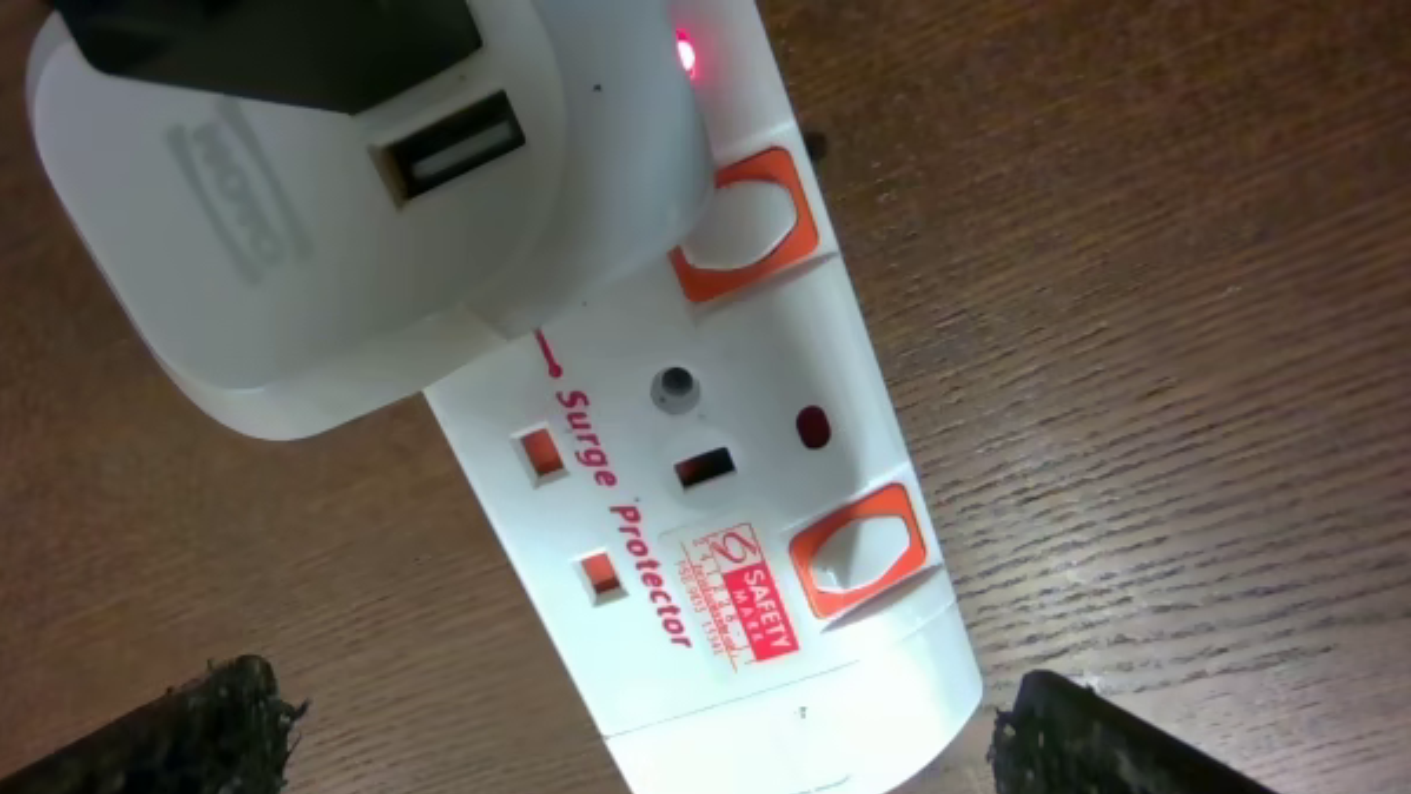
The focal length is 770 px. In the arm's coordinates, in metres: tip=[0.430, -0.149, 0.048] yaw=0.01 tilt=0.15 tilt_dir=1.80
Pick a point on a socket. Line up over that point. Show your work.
Socket: at (705, 472)
Spot straight below the gripper: (656, 590)
Error right in the picture ≈ 0.007 m
Error up in the picture ≈ 0.020 m
Picture right, in the arm's axes = (cos(yaw), sin(yaw)) = (cos(0.01), sin(0.01)) = (1.000, 0.010)
Picture up, in the arm's axes = (-sin(yaw), cos(yaw)) = (-0.010, 1.000)
Move = error right * picture right + error up * picture up = 0.007 * (1.000, 0.010) + 0.020 * (-0.010, 1.000) = (0.007, 0.020) m
Target = tip + move = (0.430, -0.149) + (0.007, 0.020) = (0.437, -0.129) m
Distance to move = sqrt(0.007^2 + 0.020^2) = 0.021 m
Lined up before the move (within 0.02 m)? 0.021 >= 0.02, so no
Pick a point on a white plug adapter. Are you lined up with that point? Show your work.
White plug adapter: at (307, 192)
Spot straight below the gripper: (656, 590)
Error right in the picture ≈ -0.032 m
Error up in the picture ≈ 0.060 m
Picture right, in the arm's axes = (cos(yaw), sin(yaw)) = (cos(0.01), sin(0.01)) = (1.000, 0.010)
Picture up, in the arm's axes = (-sin(yaw), cos(yaw)) = (-0.010, 1.000)
Move = error right * picture right + error up * picture up = -0.032 * (1.000, 0.010) + 0.060 * (-0.010, 1.000) = (-0.033, 0.060) m
Target = tip + move = (0.430, -0.149) + (-0.033, 0.060) = (0.397, -0.089) m
Distance to move = sqrt((-0.033)^2 + 0.060^2) = 0.068 m
Lined up (within 0.02 m)? 0.068 >= 0.02, so no
